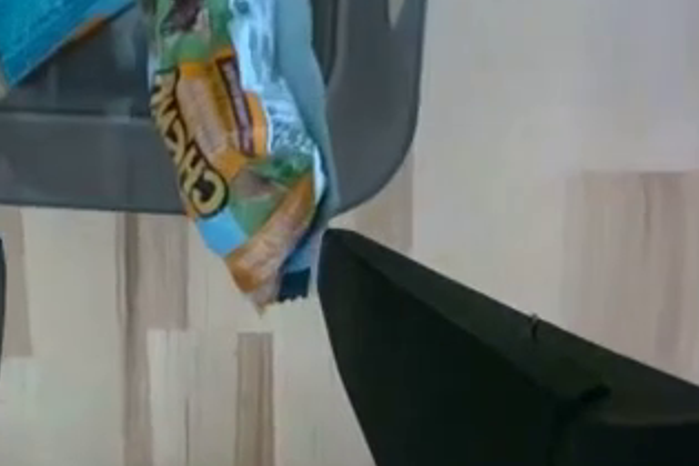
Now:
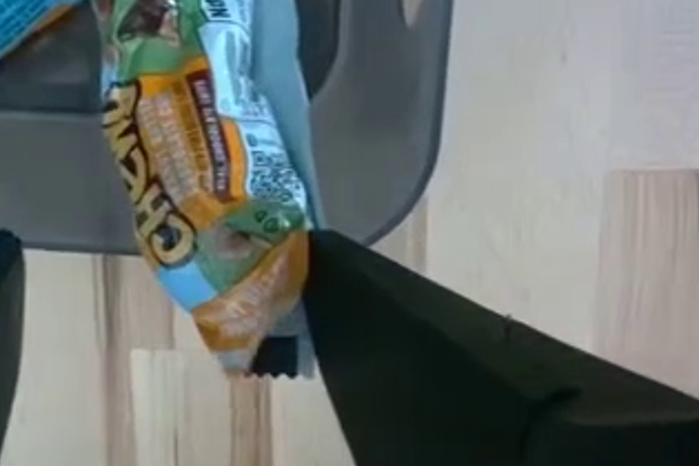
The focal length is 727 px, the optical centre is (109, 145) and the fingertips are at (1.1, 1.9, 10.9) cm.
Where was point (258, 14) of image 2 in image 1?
[277, 12]
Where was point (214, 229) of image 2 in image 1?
[240, 178]
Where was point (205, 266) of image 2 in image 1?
[236, 212]
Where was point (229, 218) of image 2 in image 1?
[252, 167]
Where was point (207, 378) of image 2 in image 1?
[216, 353]
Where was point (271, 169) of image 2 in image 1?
[289, 133]
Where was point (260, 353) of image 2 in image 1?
[282, 287]
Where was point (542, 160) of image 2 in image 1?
[511, 162]
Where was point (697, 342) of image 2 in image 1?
[648, 322]
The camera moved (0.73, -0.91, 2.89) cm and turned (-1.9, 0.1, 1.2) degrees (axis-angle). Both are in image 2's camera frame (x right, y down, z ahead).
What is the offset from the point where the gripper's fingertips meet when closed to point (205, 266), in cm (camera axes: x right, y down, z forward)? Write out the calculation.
In image 1: (236, 212)
Lens distortion: small
Corrected for the turn = (236, 212) rotated by (1.9, -0.1, -1.2) degrees = (236, 185)
Shift in y = 185 − 266 = -81 px
Pixels from centre = 185 − 145 = 40 px
Depth = (focal length × move down − pixels from centre × move ahead) ÷ shift = (727 × (-0.91) − 40 × 2.89) ÷ (-81) = (-661.57 − 115.6) ÷ (-81) = -777.17 ÷ (-81) = 9.6 cm
Right of the camera = (x − centre x) × depth ÷ focal length = (205 − 109) × 9.6 ÷ 727 = 1.3 cm
Down from the camera = (y − centre y) × depth ÷ focal length = (266 − 145) × 9.6 ÷ 727 = 1.6 cm
Offset = (right, down, depth) − fingertips = (1.3, 1.6, 9.6) − (1.1, 1.9, 10.9) = (0.2, -0.3, -1.3) cm
Would the fingertips close on that exact spot? yes
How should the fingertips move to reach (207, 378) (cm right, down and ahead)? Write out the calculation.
In image 1: (216, 353)
Lens distortion: small
Corrected for the turn = (216, 353) rotated by (1.9, -0.1, -1.2) degrees = (218, 325)
Shift in y = 325 − 378 = -53 px
Pixels from centre = 325 − 145 = 180 px
Depth = (focal length × move down − pixels from centre × move ahead) ÷ shift = (727 × (-0.91) − 180 × 2.89) ÷ (-53) = (-661.57 − 520.2) ÷ (-53) = -1181.77 ÷ (-53) = 22.3 cm
Right of the camera = (x − centre x) × depth ÷ focal length = (207 − 109) × 22.3 ÷ 727 = 3.0 cm
Down from the camera = (y − centre y) × depth ÷ focal length = (378 − 145) × 22.3 ÷ 727 = 7.1 cm
Offset = (right, down, depth) − fingertips = (3.0, 7.1, 22.3) − (1.1, 1.9, 10.9) = (1.9, 5.2, 11.4) cm
Would the fingertips close on that exact spot? no
